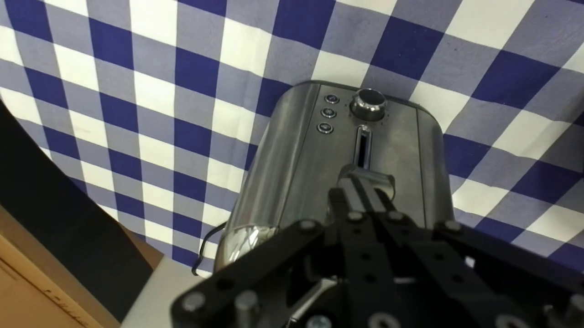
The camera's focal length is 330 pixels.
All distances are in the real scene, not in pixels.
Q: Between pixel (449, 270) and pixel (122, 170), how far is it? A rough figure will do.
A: 44 cm
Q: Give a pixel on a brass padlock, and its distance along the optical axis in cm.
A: brass padlock not found
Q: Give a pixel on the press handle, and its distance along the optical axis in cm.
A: (370, 174), 18 cm
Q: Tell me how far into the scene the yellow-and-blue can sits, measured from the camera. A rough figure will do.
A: not visible
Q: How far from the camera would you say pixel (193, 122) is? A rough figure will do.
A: 37 cm
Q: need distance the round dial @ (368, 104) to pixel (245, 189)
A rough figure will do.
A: 11 cm
